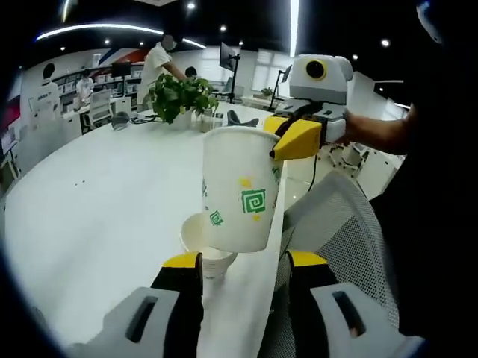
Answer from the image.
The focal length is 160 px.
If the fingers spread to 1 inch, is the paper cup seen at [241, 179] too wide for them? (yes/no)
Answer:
Yes.
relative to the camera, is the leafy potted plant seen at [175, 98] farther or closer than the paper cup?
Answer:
Farther.
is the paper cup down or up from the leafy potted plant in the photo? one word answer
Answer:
Down.
